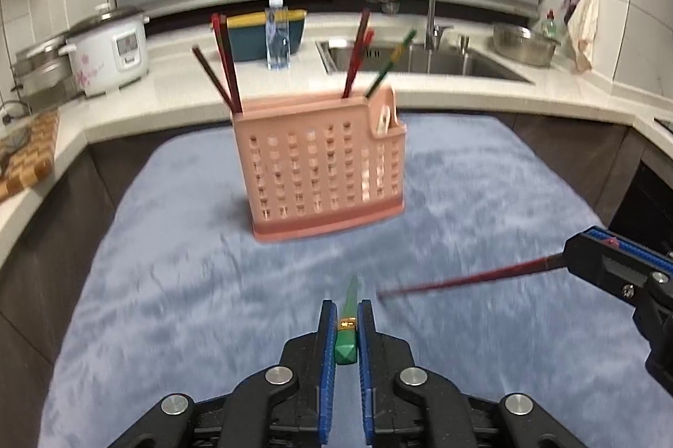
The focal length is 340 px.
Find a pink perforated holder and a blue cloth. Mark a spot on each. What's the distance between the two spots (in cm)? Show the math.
Pink perforated holder: pixel (319, 170), depth ≈ 35.1 cm
Blue cloth: pixel (186, 305), depth ≈ 30.9 cm
Gap in the image plane ≈ 19.1 cm
Depth gap = 35.1 − 30.9 = 4.2 cm
Straight-line distance = √(gap in the image plane² + depth gap²) = √(19.1² + 4.2²) = 19.6 cm
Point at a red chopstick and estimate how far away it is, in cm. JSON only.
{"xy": [356, 57], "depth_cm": 35.2}
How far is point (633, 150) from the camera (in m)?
0.821
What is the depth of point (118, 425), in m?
0.202
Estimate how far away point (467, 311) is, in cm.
30.7
